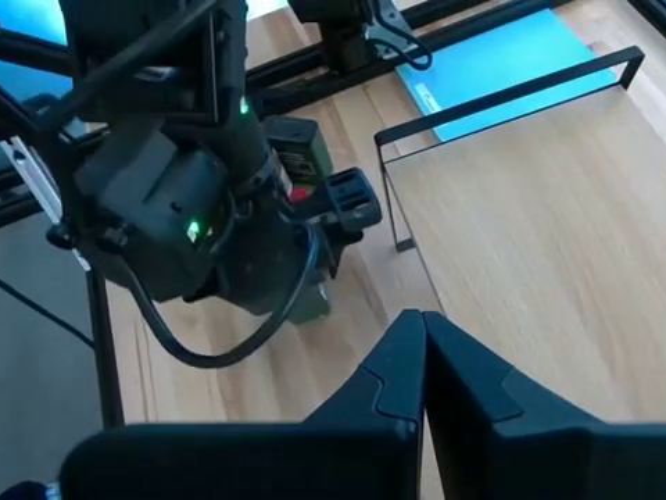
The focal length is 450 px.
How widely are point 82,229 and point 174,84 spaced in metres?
0.08

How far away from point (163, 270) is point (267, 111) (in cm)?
38.9

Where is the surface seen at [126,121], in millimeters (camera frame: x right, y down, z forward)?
(-98, -62, 227)

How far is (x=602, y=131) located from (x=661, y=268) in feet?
0.37

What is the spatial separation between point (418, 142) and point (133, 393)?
1.194 feet

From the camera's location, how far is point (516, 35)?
0.55 m

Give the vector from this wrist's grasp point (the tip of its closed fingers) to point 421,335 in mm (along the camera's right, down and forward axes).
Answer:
(-5, -2, -19)

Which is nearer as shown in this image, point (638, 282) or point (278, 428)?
point (278, 428)

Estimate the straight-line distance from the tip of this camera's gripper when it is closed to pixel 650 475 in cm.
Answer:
7.4

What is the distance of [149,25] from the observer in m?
0.21

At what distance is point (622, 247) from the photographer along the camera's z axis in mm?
277

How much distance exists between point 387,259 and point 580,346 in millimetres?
234

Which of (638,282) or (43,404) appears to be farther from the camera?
(43,404)

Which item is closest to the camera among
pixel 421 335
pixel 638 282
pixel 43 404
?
pixel 421 335

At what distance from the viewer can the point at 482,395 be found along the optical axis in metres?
0.06

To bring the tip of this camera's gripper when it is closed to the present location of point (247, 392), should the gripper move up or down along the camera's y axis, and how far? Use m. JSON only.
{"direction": "down", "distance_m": 0.117}

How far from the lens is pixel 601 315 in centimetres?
26.2

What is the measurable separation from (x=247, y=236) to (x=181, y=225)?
0.07 m

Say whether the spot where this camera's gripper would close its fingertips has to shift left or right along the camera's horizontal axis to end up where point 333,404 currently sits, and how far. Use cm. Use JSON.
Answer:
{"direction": "left", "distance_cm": 2.2}

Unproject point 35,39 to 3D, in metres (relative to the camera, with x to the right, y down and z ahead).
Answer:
(-0.265, -0.189, 0.433)

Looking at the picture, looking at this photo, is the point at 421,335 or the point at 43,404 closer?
the point at 421,335

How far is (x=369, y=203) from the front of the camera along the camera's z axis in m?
0.34

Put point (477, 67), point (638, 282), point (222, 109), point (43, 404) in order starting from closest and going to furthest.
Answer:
point (222, 109), point (638, 282), point (477, 67), point (43, 404)

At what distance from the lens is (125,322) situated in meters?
0.50

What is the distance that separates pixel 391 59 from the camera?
1.847 ft

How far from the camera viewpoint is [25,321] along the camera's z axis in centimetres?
137.9

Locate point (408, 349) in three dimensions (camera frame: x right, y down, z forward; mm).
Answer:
(14, 18, 81)
